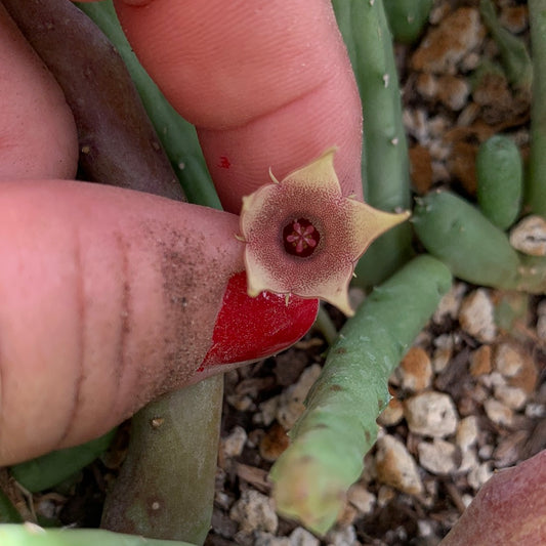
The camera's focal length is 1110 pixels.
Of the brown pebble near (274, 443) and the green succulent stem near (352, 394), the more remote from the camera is the brown pebble.
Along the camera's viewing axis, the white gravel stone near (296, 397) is 135 millimetres out.
